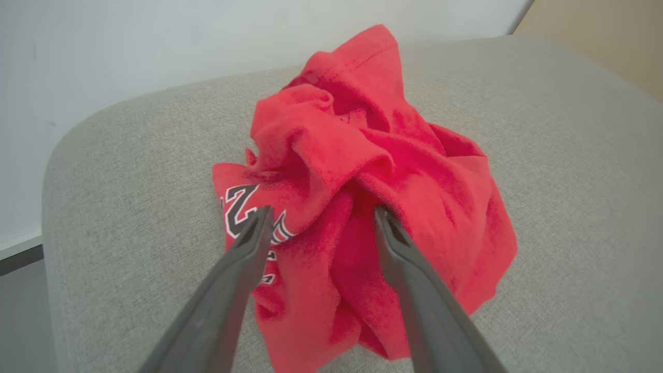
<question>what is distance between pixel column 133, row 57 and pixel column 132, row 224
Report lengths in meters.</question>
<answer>About 0.307 m apart.</answer>
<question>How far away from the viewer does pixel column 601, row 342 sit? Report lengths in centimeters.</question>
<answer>Its depth is about 17.2 cm.</answer>
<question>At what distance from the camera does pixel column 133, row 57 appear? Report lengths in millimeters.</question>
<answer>The camera is 334 mm from pixel column 133, row 57.</answer>
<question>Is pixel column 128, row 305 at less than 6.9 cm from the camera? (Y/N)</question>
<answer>N.</answer>
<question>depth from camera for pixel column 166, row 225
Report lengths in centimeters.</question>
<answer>16.6 cm.</answer>
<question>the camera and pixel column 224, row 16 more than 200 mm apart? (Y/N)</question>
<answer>Y.</answer>
